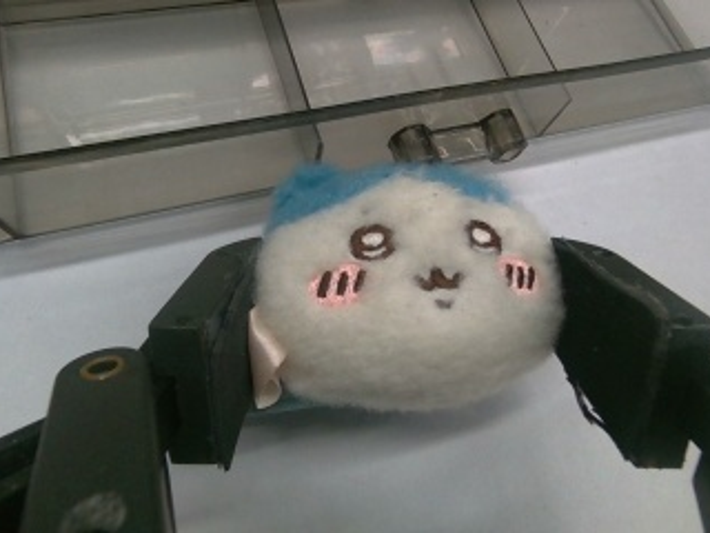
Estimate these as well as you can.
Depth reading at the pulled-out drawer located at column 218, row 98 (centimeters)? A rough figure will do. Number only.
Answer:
14
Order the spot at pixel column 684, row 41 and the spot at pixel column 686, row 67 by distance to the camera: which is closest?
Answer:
spot at pixel column 686, row 67
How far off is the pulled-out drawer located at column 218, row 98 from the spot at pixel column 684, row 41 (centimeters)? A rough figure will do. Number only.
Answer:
16
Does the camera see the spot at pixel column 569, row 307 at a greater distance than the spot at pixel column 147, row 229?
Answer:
No
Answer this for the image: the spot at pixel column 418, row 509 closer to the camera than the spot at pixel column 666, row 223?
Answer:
Yes
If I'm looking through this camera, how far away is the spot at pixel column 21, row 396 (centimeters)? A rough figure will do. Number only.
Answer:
10
